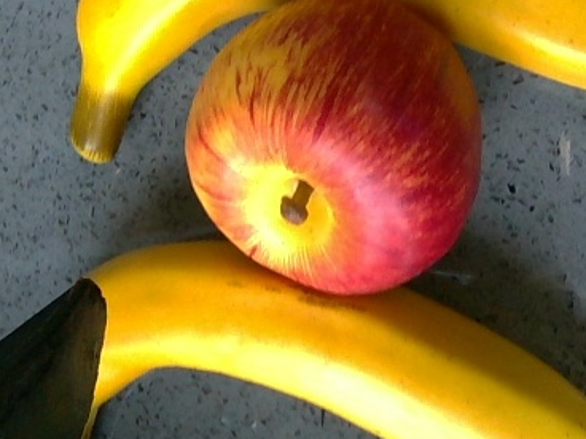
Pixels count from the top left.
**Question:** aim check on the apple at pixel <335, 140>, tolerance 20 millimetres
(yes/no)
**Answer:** Yes

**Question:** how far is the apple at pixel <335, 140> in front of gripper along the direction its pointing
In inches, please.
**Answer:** 1.5

